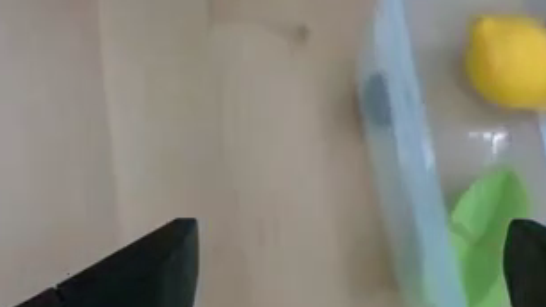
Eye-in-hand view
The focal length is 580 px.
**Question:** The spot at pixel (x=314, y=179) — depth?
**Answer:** 266mm.

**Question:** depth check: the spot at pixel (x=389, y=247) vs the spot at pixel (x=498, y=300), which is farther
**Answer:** The spot at pixel (x=389, y=247) is farther.

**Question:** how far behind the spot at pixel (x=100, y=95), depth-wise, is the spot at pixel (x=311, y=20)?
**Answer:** About 37mm further away.

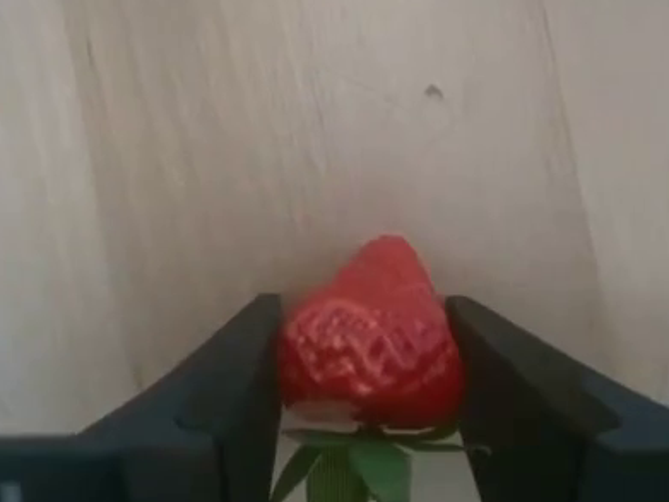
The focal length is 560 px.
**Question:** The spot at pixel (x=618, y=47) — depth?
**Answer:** 100mm.

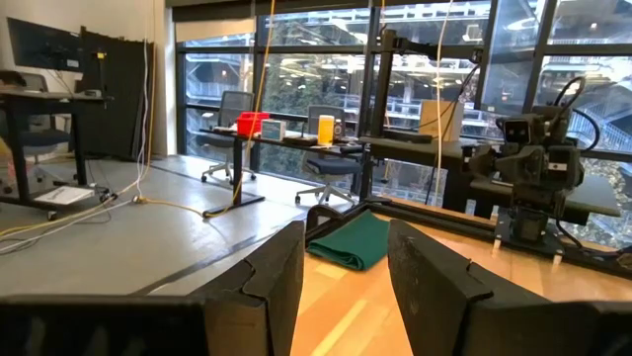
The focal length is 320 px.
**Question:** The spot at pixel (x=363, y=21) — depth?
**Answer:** 3352mm.

